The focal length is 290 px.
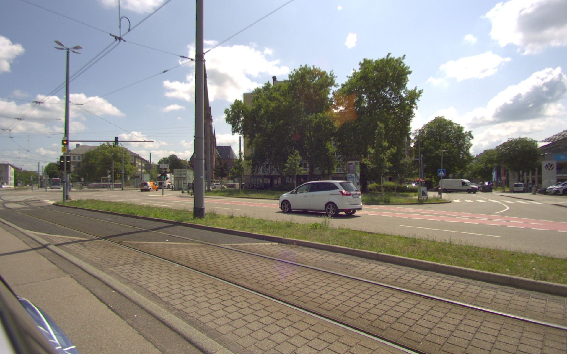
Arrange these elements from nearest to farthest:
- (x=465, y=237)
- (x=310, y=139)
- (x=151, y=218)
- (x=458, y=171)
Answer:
1. (x=465, y=237)
2. (x=151, y=218)
3. (x=310, y=139)
4. (x=458, y=171)

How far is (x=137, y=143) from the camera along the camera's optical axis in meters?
31.8

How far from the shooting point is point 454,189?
56512 millimetres

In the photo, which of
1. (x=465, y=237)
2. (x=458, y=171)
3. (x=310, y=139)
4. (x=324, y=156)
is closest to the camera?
(x=465, y=237)

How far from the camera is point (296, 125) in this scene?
41831 millimetres

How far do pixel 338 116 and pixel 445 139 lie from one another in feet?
125

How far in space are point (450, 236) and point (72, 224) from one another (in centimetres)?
1350

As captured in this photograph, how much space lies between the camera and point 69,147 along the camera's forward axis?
2199 centimetres

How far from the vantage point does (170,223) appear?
10.7m

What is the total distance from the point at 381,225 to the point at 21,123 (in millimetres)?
22599

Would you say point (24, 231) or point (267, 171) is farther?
point (267, 171)

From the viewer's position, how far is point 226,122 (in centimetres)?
5345

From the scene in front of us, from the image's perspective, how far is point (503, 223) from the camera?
1190 cm

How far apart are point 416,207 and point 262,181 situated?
2071 inches

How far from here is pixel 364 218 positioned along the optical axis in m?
13.6

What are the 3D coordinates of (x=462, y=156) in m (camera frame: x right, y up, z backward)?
(42.43, 4.45, -67.99)

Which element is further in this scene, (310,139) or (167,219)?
(310,139)

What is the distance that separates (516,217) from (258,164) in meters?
48.3

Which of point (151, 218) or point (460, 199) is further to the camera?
point (460, 199)

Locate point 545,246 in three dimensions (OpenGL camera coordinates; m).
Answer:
(6.55, -1.69, -7.25)

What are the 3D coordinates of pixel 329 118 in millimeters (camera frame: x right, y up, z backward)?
(6835, 7689, -40318)

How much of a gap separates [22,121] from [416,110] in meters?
40.0

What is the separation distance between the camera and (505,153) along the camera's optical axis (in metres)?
61.3
